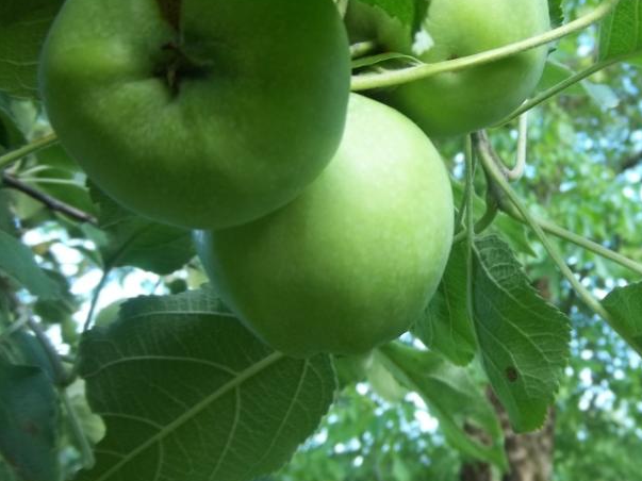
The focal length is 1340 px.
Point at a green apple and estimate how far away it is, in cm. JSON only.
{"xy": [199, 73], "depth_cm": 23.3}
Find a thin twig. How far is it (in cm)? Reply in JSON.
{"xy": [478, 56], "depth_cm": 26.6}
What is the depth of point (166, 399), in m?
0.343
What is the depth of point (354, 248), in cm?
25.5
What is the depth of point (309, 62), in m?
0.228
